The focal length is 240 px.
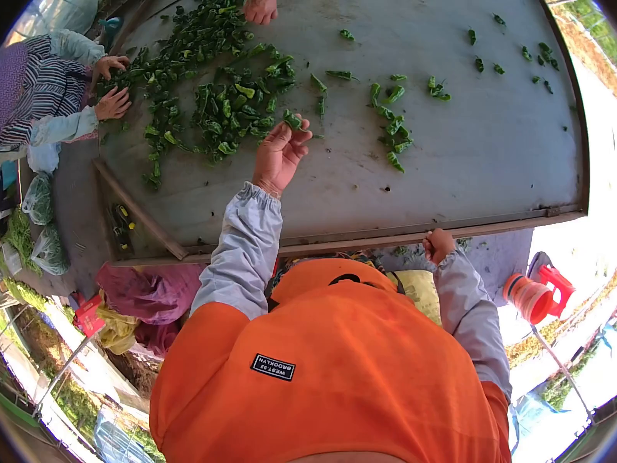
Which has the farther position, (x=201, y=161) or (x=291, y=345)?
(x=201, y=161)

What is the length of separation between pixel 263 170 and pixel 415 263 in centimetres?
132.7

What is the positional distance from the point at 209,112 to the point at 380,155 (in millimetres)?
458

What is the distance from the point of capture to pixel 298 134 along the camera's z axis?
42.6 centimetres

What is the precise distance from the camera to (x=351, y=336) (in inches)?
8.80

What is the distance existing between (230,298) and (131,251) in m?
0.679

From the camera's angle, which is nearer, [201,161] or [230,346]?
[230,346]

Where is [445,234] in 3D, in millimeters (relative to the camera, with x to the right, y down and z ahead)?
(318, 7, 483)

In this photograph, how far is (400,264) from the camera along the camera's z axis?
142.3 centimetres

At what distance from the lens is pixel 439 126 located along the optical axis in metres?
0.501

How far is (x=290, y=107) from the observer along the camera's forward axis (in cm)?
52.6

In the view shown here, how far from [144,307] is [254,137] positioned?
1.104 meters

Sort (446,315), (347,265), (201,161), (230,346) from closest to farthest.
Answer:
(230,346)
(446,315)
(347,265)
(201,161)

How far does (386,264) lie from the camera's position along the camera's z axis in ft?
4.662

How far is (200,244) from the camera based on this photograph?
0.662 m

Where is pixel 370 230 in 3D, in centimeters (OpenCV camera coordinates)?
(15.9, -0.1, 59.2)

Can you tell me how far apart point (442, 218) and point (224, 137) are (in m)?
0.612

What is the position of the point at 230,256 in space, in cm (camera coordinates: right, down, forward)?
(-12.6, 4.0, 36.4)

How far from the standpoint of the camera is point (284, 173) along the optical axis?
17.21 inches

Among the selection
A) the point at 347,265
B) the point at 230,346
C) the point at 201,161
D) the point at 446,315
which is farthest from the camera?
the point at 201,161

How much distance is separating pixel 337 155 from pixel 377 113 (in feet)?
0.481

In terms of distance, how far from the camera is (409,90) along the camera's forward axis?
481mm
